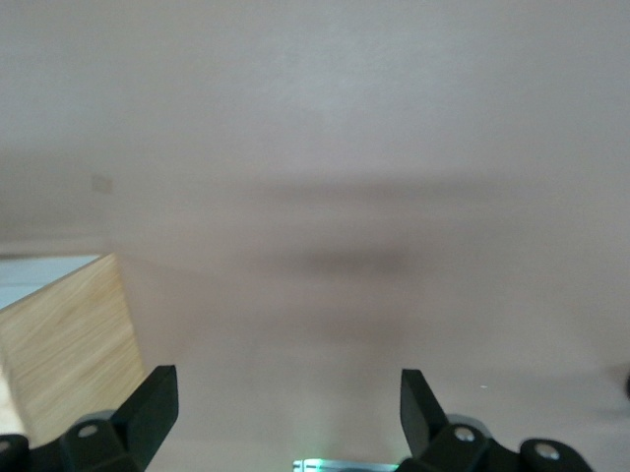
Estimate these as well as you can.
> Point (583, 147) and point (486, 333): which is further from the camera?
point (486, 333)
> Please give distance of point (61, 371) from point (67, 139). Answer in centimeters. Digits only.
30.3
> For the log: distance between point (529, 192) and point (16, 186) in centimeters? Digits only.
69.8
> From this vantage point, how far off is point (529, 192) in centimeters? Digits only.
47.3
> I'd like the distance from the camera to point (16, 186). Answer in centimeters. Digits only.
53.8
